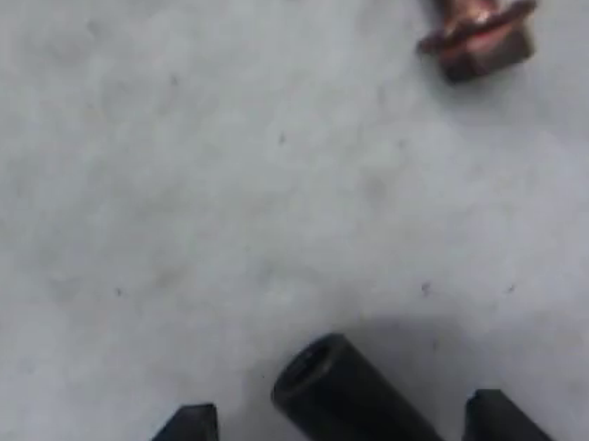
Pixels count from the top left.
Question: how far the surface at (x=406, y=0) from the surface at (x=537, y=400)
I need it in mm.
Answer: 79 mm

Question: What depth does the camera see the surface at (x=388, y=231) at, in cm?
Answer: 12.5 cm

